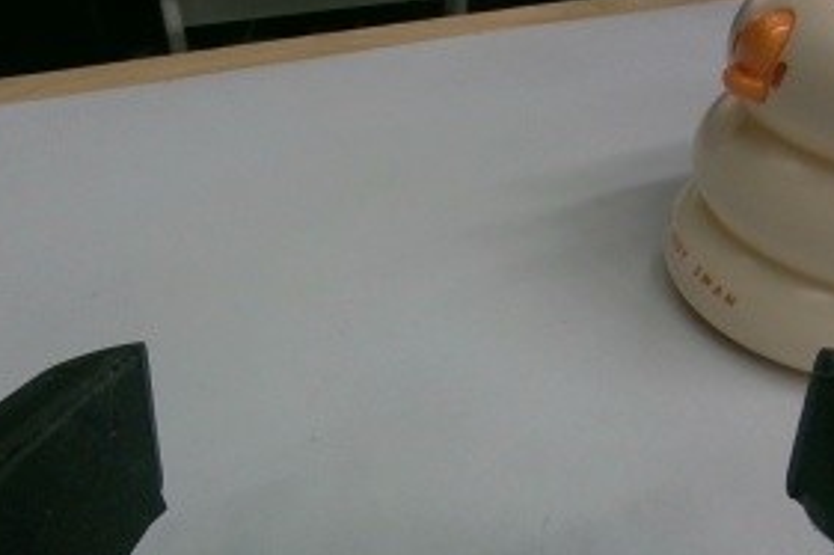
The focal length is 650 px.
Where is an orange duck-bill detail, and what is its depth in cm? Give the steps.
Location: (761, 57)
Endpoints: (737, 44), (782, 58)
Size in pixels = √((782 − 737)² + (58 − 44)²) = 47 px
Real size ≈ 1.3 cm
Depth = focal length × real size ÷ size in pixels = 650 × 1.3 ÷ 47 = 18.0 cm
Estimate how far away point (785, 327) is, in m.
0.189
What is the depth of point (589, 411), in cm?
18.9
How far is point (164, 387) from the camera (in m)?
0.194
